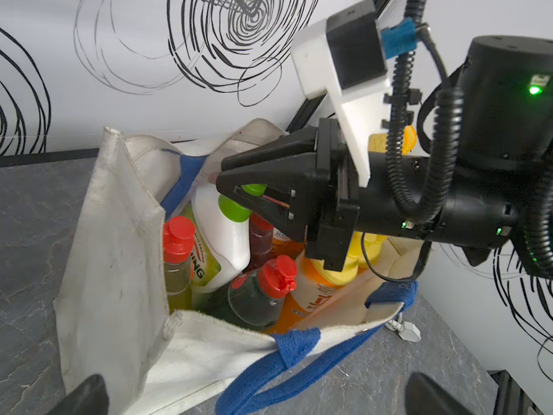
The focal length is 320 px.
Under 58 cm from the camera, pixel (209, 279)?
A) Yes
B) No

A

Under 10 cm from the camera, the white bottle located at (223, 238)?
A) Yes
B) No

B

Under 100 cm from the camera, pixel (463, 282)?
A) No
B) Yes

B

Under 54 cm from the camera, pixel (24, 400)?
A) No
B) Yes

B

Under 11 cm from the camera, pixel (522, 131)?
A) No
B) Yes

A

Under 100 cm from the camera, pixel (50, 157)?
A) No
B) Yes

B

